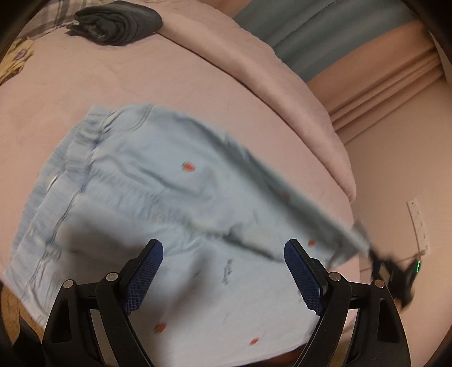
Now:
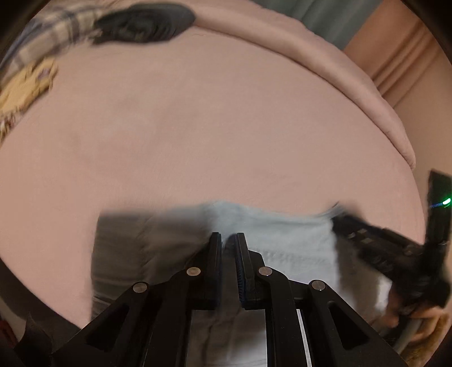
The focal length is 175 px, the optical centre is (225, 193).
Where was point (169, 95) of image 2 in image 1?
[92, 99]
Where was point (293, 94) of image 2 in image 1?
[213, 111]
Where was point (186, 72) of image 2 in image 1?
[117, 79]
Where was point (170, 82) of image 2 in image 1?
[100, 87]
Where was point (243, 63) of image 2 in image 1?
[177, 76]
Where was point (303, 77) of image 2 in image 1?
[239, 97]
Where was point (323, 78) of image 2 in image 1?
[264, 101]
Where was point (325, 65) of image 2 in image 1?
[269, 89]
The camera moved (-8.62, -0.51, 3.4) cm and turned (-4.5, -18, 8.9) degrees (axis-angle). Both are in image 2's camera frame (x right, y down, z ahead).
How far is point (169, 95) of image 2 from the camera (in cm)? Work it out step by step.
Same point in image 1: (92, 99)
Lens distortion: too large to triangulate
Estimated depth ≈ 18.5 cm
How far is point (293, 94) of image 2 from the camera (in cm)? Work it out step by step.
Same point in image 1: (213, 111)
Lens distortion: too large to triangulate
Estimated depth ≈ 28.8 cm
